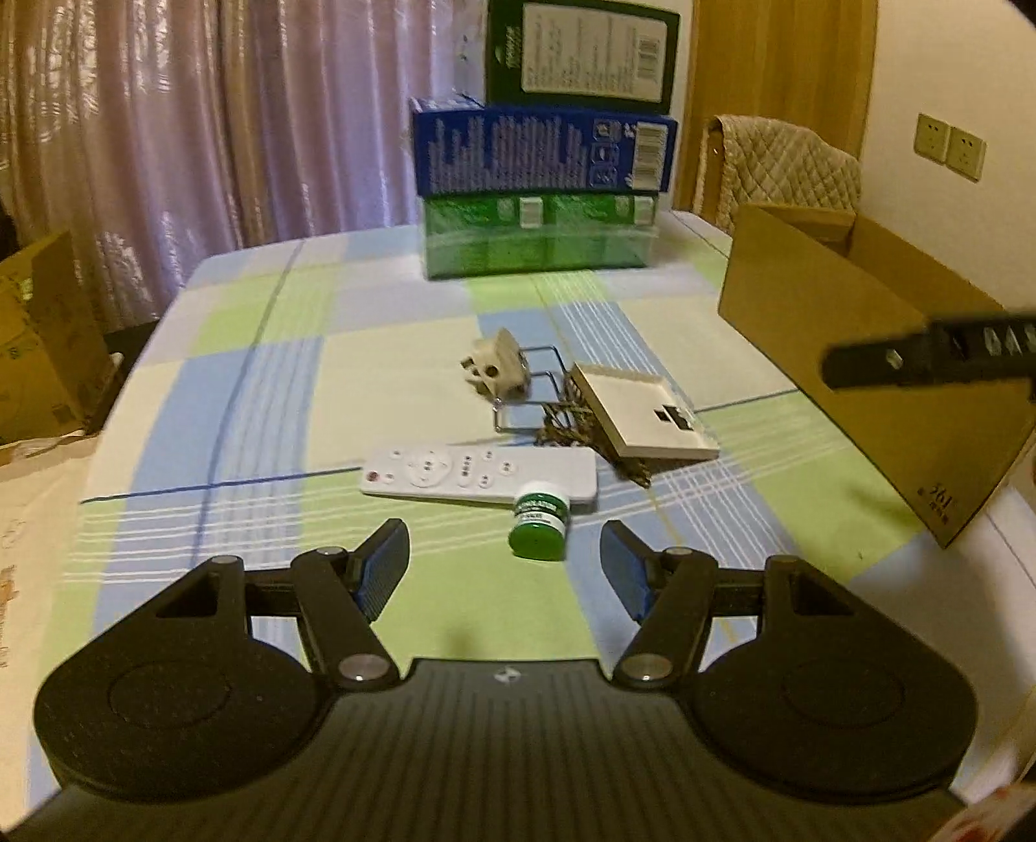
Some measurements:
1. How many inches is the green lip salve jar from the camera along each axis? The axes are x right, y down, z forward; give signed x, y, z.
0.7, 1.9, 10.0
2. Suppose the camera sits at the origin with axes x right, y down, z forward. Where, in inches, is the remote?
-1.7, 1.4, 11.4
